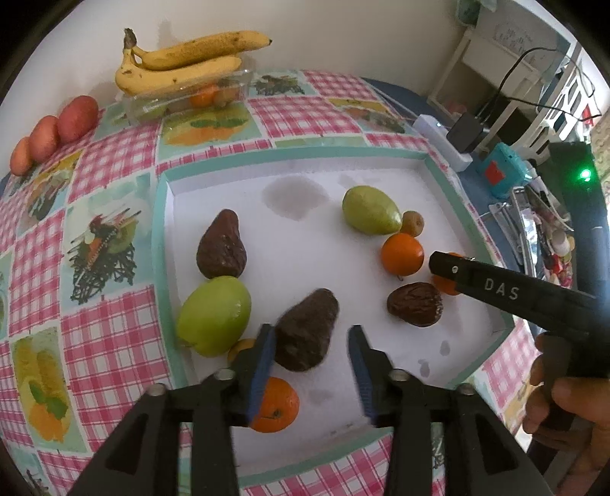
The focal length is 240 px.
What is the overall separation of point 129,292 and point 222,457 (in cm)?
15.8

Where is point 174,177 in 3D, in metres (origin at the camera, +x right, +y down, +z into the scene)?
(-0.112, -0.076, 0.162)

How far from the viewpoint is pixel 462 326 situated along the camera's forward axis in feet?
0.625

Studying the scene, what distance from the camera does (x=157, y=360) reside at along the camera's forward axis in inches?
5.14

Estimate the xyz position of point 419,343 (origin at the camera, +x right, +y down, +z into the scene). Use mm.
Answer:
(93, 63, 174)

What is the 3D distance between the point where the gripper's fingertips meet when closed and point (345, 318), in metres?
0.048

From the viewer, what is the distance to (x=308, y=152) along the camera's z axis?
19.9cm

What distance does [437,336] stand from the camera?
18.0 cm

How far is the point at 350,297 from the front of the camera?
17.7cm

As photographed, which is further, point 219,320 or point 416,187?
point 416,187

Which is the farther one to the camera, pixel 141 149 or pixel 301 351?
pixel 141 149

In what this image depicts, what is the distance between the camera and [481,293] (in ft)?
0.342

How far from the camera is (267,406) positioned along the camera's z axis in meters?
0.110

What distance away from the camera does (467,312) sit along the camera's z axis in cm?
19.8

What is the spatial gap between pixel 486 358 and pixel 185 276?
258 mm

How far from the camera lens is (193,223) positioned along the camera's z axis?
0.172m

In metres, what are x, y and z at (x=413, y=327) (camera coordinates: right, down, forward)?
(0.088, 0.049, 0.179)

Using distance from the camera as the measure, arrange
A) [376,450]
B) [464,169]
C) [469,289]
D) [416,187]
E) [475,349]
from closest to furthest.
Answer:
[469,289]
[376,450]
[475,349]
[416,187]
[464,169]

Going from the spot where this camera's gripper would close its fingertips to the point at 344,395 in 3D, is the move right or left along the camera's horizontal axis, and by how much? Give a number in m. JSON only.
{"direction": "right", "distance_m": 0.025}

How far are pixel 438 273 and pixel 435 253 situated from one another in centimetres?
1.7

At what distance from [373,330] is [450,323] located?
0.086 m

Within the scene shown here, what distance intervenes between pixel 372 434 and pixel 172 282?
0.174 metres

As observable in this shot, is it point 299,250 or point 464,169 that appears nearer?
point 299,250

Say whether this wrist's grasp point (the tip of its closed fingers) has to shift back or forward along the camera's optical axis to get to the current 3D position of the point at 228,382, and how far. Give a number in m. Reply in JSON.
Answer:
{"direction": "back", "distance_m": 0.061}

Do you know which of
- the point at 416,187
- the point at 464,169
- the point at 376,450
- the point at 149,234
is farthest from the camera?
the point at 464,169

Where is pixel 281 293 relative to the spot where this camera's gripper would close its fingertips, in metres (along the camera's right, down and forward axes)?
(-0.019, -0.017, 0.036)

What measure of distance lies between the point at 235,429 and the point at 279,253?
5.22 inches
